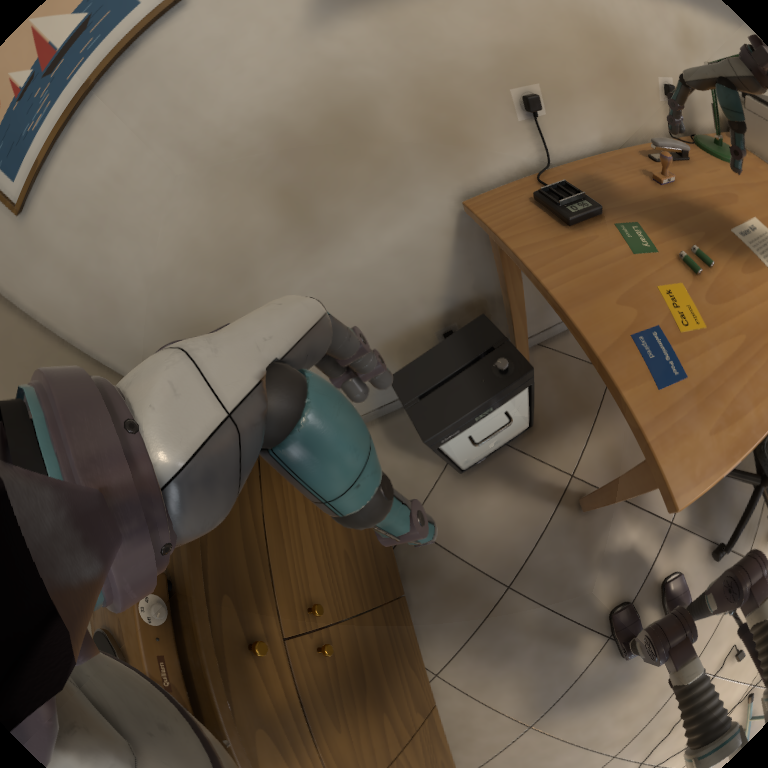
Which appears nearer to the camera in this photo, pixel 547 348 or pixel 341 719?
pixel 341 719

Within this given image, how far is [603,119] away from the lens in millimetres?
413

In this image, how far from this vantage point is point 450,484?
3.476 ft

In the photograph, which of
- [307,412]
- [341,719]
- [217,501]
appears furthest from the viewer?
[341,719]

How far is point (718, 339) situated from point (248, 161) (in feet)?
2.691

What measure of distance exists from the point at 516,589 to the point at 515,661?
10.93 inches

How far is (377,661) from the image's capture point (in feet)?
1.822

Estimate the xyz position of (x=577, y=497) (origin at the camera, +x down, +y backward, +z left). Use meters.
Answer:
(0.378, -0.839, -0.644)

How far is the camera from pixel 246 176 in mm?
452

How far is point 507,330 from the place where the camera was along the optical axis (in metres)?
1.037

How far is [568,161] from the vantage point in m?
0.523

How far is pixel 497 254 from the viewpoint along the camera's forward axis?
2.132 feet

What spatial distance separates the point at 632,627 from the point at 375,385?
3.631 ft

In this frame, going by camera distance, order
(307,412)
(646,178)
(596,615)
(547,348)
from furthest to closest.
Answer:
1. (547,348)
2. (596,615)
3. (646,178)
4. (307,412)

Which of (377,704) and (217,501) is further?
(377,704)

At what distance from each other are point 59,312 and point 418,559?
1389mm

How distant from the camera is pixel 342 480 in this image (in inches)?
4.13

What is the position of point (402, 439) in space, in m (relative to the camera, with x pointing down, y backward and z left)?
(0.223, -1.224, -0.074)

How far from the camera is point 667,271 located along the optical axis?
316mm

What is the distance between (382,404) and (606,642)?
4.124 ft

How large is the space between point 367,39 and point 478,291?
2.348 feet

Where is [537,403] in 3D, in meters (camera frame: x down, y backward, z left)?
(0.072, -1.044, -0.568)

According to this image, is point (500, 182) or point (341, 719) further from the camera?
point (500, 182)
